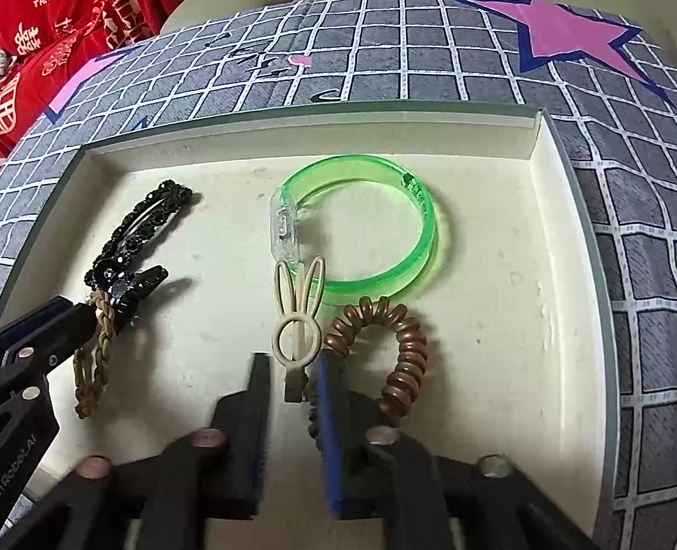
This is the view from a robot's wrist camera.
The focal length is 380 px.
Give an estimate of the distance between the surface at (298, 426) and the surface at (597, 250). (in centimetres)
Looks like 13 cm.
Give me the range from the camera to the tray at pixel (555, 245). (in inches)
It's roughly 6 in from the lens.
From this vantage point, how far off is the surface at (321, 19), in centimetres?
About 31 cm.
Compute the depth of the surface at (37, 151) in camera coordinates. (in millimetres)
Approximately 303 mm.
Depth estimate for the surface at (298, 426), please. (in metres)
Roughly 0.14 m.
